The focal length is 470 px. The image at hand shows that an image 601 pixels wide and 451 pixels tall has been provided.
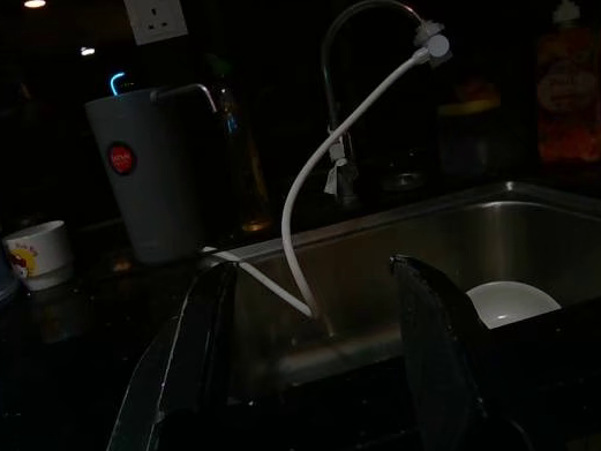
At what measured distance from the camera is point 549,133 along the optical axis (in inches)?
28.91

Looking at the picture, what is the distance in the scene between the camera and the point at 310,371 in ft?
2.316

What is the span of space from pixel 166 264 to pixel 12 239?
218 millimetres

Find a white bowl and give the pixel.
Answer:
(509, 302)

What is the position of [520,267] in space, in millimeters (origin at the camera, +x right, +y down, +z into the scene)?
(326, 61, 704)

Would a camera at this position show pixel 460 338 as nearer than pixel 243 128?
Yes

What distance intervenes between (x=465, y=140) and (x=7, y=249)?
0.719 meters

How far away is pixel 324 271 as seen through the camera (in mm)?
711

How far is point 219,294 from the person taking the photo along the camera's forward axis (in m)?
0.090

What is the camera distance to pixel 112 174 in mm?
626

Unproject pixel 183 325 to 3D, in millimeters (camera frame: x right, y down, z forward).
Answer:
(-20, 17, 81)

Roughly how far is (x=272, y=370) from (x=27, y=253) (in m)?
0.387

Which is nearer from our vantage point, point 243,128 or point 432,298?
point 432,298

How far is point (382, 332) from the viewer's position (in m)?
0.739

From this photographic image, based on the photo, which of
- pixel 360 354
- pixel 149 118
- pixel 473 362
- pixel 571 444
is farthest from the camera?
pixel 360 354

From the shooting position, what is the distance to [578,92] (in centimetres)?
69.0

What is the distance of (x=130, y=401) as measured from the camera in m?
0.068

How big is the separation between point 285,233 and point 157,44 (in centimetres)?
38.6
